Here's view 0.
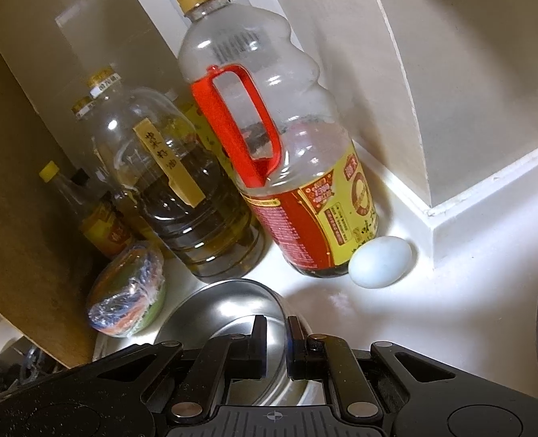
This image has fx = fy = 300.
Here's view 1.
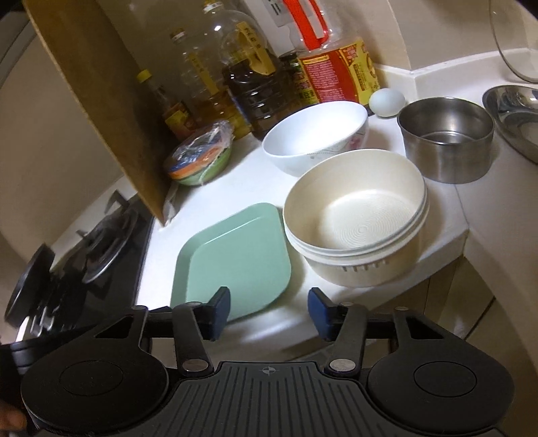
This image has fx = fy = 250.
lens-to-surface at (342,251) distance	151 mm.
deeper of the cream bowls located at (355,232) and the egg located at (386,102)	The egg.
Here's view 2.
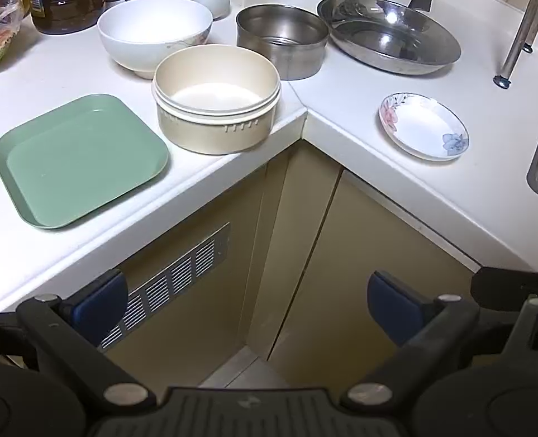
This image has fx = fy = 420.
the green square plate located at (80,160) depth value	334 mm.
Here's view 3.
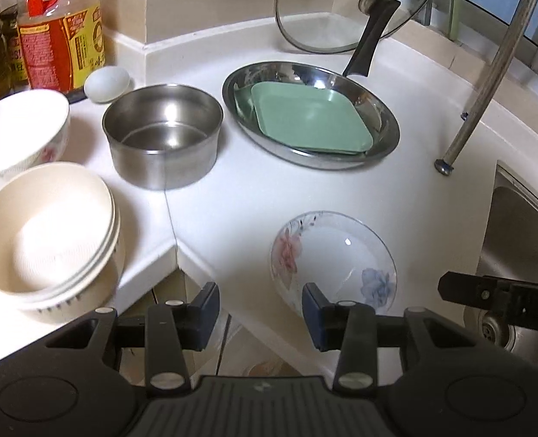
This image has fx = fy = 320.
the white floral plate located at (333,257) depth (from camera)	263 mm.
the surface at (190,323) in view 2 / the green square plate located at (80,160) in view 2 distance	353 mm.
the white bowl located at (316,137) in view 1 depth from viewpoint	303 mm.
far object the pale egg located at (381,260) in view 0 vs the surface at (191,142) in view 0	The surface at (191,142) in view 0.
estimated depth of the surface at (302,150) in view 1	307 mm.
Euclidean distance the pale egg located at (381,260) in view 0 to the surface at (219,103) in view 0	181 mm.
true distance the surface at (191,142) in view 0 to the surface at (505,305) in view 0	338 mm.
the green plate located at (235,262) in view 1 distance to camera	262 mm.
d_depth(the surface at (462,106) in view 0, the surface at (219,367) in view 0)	104 mm.
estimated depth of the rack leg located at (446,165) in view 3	374 mm.
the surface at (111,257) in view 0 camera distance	441 mm.
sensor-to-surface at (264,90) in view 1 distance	363 mm.
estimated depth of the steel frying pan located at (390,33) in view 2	535 mm.
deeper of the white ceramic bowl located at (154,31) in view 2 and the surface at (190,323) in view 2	The surface at (190,323) in view 2.
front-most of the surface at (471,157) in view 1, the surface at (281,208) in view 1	The surface at (471,157) in view 1.
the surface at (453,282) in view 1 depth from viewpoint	264 mm.
